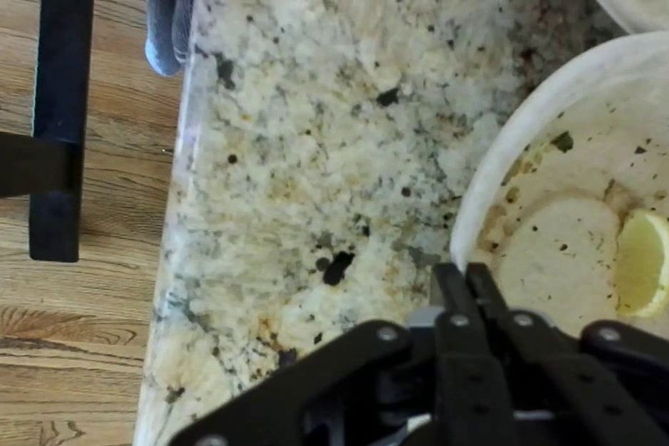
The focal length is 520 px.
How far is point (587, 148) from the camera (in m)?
0.227
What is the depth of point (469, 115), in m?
0.239
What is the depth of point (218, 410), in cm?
9.4
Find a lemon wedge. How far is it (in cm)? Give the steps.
Position in the image: (645, 264)
Endpoints: (643, 317), (649, 211)
Size in the image = sqrt((649 - 643)**2 + (317 - 211)**2) = 106 px
Real size ~ 4.9 cm
Distance = focal length * real size / size in the image = 520 * 4.9 / 106 = 24.0 cm
